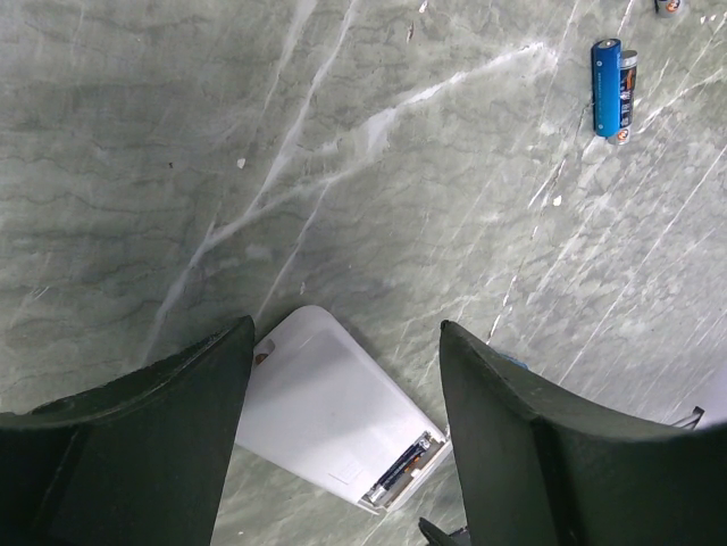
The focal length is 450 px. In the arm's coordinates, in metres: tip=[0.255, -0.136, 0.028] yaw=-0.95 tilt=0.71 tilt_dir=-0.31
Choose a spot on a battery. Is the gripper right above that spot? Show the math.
Battery: pixel (607, 51)
Going straight down, the gripper lands at: (328, 314)
Gap right in the image ≈ 0.137 m
Gap up in the image ≈ 0.084 m
Image right, in the arm's axes = (cos(yaw), sin(yaw)) = (cos(-0.95), sin(-0.95)) = (0.582, -0.813)
Image up, in the arm's axes = (-sin(yaw), cos(yaw)) = (0.813, 0.582)
Move = gap right × image right + gap up × image up = 0.137 × (0.582, -0.813) + 0.084 × (0.813, 0.582) = (0.148, -0.062) m
Target = tip + move = (0.255, -0.136) + (0.148, -0.062) = (0.403, -0.198) m
Distance to move = √(0.148² + (-0.062)²) = 0.160 m
Lined up (within 0.02 m)? 0.160 ≥ 0.02, so no
